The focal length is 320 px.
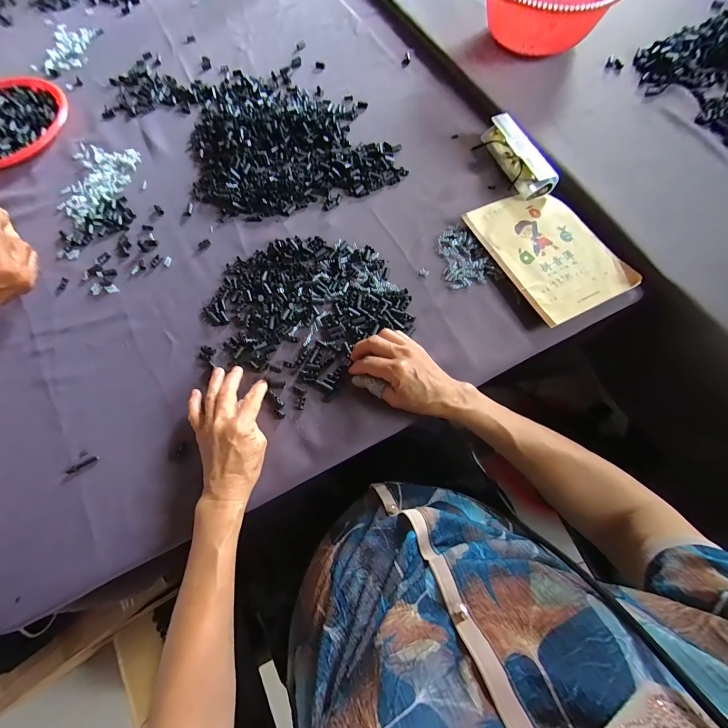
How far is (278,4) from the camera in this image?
746mm

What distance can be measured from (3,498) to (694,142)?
104.9 cm

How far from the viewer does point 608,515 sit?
0.315 meters

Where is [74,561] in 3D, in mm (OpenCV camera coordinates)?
(-319, 218, 353)

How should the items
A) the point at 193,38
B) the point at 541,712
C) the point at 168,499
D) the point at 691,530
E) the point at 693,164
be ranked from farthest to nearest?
the point at 193,38, the point at 693,164, the point at 168,499, the point at 691,530, the point at 541,712

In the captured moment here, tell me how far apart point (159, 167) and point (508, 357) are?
0.646m

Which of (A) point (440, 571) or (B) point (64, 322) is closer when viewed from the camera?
(A) point (440, 571)

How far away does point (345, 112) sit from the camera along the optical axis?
57.6cm

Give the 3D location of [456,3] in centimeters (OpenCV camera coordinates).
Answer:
(19.4, -75.2, 66.9)

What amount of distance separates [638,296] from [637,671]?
430 millimetres

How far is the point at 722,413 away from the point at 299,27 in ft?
3.412

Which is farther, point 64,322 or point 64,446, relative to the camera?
point 64,322

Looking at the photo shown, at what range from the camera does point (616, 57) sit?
0.582 m

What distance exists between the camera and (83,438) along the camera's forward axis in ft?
1.297

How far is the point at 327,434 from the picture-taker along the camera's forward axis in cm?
38.3

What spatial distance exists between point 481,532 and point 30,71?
3.824 ft

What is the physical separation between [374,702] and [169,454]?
0.315 metres

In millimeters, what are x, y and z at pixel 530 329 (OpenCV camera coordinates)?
(219, -45, 421)

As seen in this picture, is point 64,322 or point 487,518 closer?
point 487,518

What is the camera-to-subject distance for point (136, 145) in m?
0.572

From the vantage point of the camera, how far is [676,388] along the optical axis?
483 mm

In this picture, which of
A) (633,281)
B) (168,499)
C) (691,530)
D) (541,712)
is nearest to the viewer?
(541,712)

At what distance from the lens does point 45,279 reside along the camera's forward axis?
1.564ft
